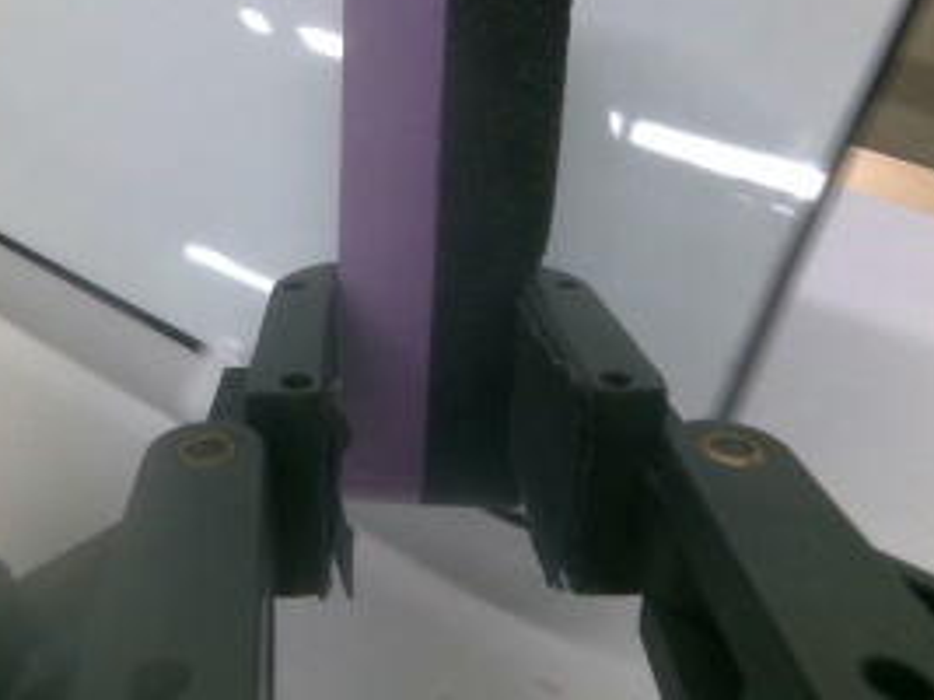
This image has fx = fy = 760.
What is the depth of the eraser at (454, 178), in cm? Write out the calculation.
Physical span ≈ 3.2 cm
Edge pixels: (342, 171), (555, 186)
Apparent span = √((555 - 342)² + (186 - 171)²) = 214 px
Distance = focal length × physical span / apparent span = 760 × 3.2 / 214 = 11.4 cm
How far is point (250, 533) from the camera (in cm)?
6.3
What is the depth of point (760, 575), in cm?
5.8
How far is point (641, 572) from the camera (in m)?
0.083
